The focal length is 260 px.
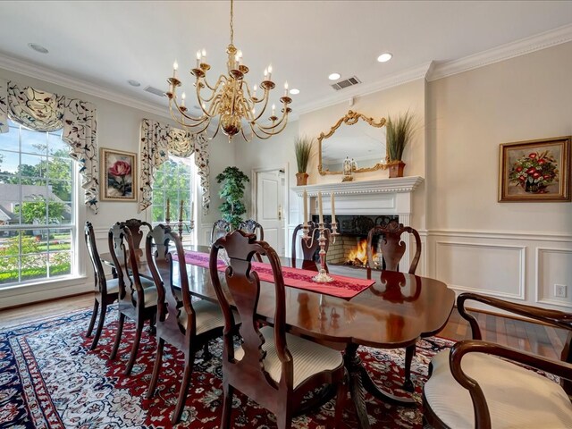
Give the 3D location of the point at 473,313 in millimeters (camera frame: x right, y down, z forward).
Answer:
(2201, 1161, 3070)

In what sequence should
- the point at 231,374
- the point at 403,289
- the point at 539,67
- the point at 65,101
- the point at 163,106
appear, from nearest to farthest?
the point at 231,374 → the point at 403,289 → the point at 539,67 → the point at 65,101 → the point at 163,106

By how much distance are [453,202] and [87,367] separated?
4.02 meters

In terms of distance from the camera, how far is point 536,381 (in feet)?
3.44

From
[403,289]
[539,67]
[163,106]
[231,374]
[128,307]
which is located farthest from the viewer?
[163,106]

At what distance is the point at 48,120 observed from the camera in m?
3.35

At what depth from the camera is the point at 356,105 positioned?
12.7ft

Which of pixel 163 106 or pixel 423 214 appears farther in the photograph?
pixel 163 106

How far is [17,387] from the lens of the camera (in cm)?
175

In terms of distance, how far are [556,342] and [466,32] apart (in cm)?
308

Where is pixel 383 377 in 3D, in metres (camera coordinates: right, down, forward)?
(0.70, 1.16, 1.86)

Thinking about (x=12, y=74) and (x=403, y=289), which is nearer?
(x=403, y=289)

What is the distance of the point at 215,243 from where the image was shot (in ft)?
3.84

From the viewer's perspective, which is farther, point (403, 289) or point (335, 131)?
point (335, 131)

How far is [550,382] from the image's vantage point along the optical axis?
1048 millimetres

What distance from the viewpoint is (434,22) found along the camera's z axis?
250 centimetres

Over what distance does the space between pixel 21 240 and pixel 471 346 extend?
4.71 m

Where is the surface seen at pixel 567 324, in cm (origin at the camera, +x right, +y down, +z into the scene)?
(114, 45, 106)

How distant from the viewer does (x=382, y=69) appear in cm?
333

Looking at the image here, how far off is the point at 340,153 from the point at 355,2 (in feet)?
6.46

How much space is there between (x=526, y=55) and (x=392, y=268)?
2.87 meters

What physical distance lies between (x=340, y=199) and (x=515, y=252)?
6.98ft

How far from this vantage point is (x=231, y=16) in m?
2.41
